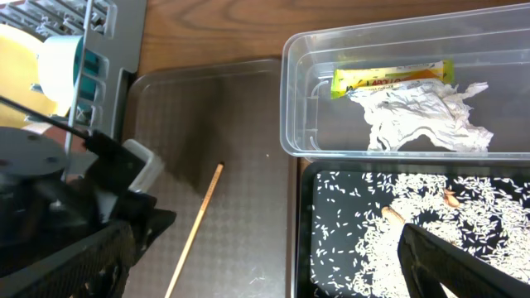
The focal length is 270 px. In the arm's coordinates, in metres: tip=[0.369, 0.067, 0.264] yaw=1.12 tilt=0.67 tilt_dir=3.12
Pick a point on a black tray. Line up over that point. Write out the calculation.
Black tray: pixel (514, 170)
Spot straight below the gripper: (328, 209)
Gap right in the picture ≈ 0.199 m
Gap up in the picture ≈ 0.045 m
Picture right, in the arm's axes = (cos(yaw), sin(yaw)) = (cos(1.12), sin(1.12)) = (0.436, 0.900)
Picture up, in the arm's axes = (-sin(yaw), cos(yaw)) = (-0.900, 0.436)
Move = gap right · picture right + gap up · picture up = 0.199 · (0.436, 0.900) + 0.045 · (-0.900, 0.436) = (0.046, 0.199) m
New position = tip + move = (0.369, 0.067) + (0.046, 0.199) = (0.415, 0.266) m
Distance to move = √(0.046² + 0.199²) = 0.204 m
Lined up before moving (within 0.02 m)? 0.204 ≥ 0.02, so no
